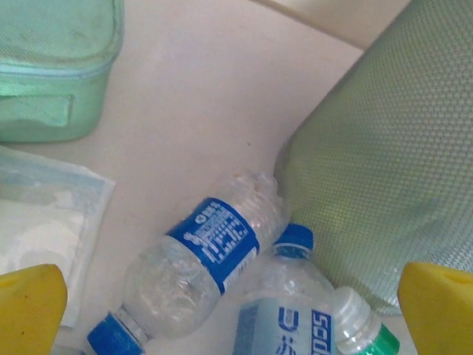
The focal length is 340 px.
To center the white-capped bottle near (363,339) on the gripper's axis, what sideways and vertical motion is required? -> right: 9.9 cm, down: 15.3 cm
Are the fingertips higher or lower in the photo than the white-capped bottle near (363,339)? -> higher
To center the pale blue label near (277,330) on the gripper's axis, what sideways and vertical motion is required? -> right: 2.9 cm, down: 11.1 cm
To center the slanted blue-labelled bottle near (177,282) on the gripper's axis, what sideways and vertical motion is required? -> left: 3.0 cm, down: 7.8 cm
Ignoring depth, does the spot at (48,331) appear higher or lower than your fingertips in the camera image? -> lower
